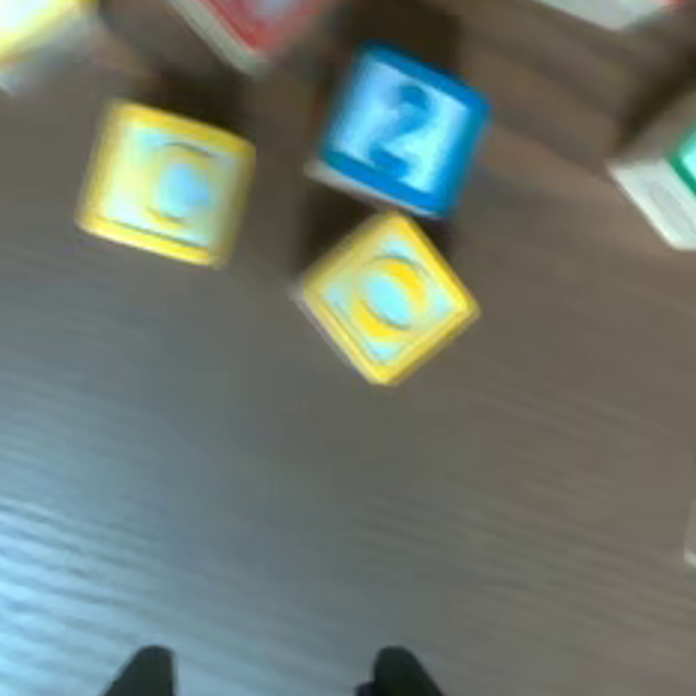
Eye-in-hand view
If y counts upward from the bottom of the image, does max(y of the yellow block at <391, 304>, y of the blue-framed block at <411, 117>) equal the y of the yellow block at <391, 304>?
=> no
Trimming the image upward from its lower edge, which of the yellow block at <391, 304> or the blue-framed block at <411, 117> is the last to be trimmed off?
=> the blue-framed block
